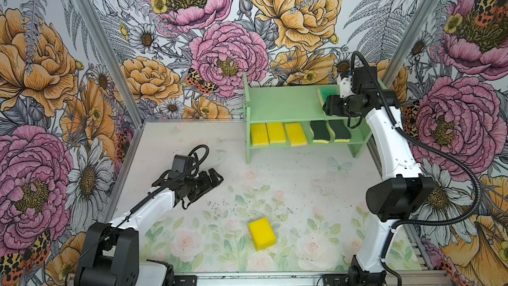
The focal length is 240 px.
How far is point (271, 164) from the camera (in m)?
1.073
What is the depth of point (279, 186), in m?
1.000
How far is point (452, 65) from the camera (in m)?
0.767
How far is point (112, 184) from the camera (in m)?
1.040
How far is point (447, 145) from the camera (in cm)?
78.4
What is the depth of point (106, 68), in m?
0.994
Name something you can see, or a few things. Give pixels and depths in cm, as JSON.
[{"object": "yellow sponge lying alone", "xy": [263, 236], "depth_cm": 82.3}]
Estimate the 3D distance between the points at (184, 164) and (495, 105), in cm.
87.3
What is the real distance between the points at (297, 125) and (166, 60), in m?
0.635
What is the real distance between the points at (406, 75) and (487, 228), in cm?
60.8
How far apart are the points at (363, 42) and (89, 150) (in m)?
1.161
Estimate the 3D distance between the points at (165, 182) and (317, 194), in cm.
62.1
